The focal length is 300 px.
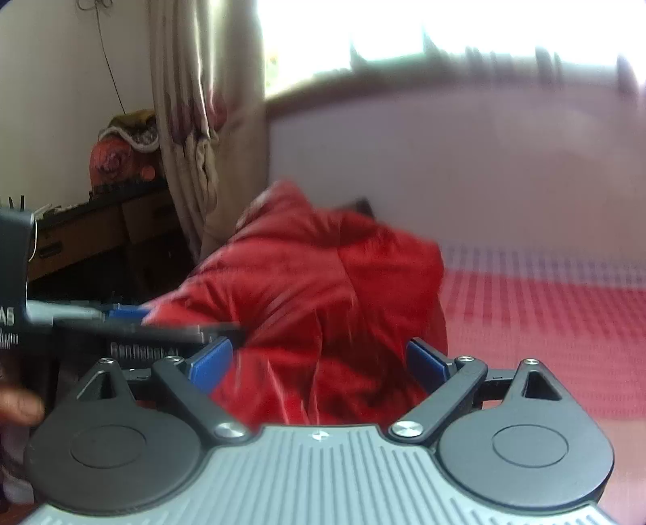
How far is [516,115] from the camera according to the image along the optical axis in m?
0.39

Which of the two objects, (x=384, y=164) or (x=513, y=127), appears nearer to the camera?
(x=513, y=127)

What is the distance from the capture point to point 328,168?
67.6cm

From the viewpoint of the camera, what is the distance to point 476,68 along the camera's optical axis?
0.40 meters

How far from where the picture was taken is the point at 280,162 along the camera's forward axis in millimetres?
754

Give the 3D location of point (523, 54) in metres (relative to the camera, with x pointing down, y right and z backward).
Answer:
(-0.382, 0.367, -0.338)

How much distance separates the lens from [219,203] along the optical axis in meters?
0.73

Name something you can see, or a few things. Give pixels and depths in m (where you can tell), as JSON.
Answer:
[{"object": "jacket", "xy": [323, 275]}, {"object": "wooden desk", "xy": [81, 238], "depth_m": 0.724}, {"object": "bed", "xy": [544, 323], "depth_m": 0.306}]

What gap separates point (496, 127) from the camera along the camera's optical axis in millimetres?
423

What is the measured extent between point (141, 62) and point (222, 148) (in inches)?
35.04

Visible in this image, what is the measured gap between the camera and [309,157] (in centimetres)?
69.6

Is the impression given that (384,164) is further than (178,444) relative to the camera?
Yes

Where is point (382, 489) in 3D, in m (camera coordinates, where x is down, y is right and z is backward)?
(0.037, 0.011, -0.039)

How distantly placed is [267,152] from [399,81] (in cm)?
41.1

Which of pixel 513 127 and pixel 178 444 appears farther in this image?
pixel 513 127

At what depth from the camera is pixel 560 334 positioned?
27.8cm

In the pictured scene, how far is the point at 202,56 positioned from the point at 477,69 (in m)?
0.63

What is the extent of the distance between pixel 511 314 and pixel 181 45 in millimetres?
935
